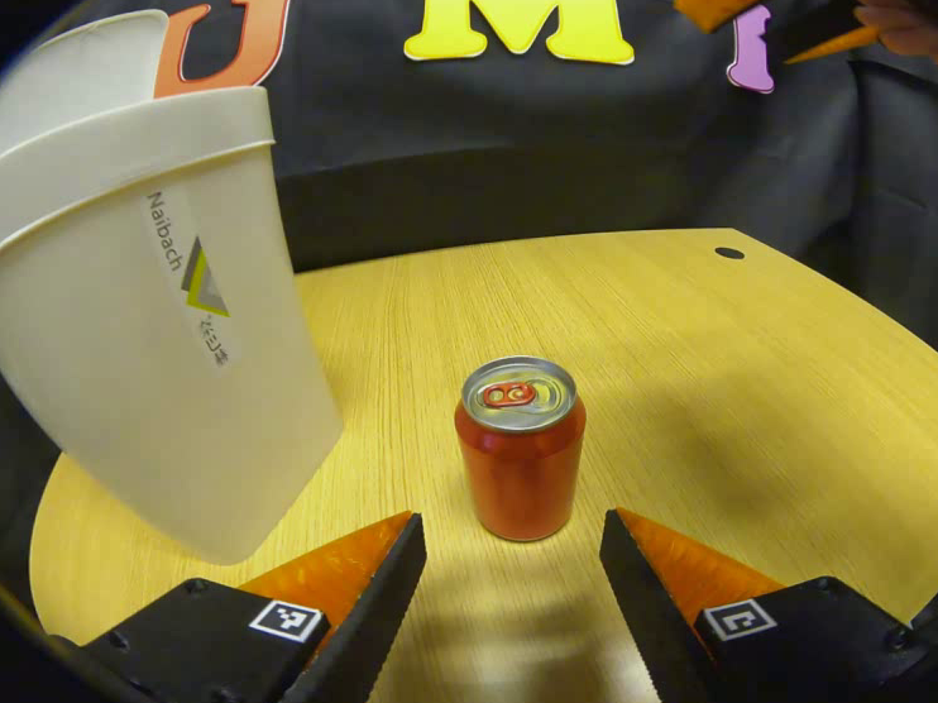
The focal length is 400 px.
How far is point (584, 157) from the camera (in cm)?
51.9
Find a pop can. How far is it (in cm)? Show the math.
Location: (520, 449)
Opposite edges: (460, 449), (582, 449)
Apparent size = 582 - 460 = 122 px
Real size ~ 5.2 cm
Depth = focal length * real size / apparent size = 400 * 5.2 / 122 = 17.0 cm
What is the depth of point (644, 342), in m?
0.38
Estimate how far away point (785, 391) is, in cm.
30.3
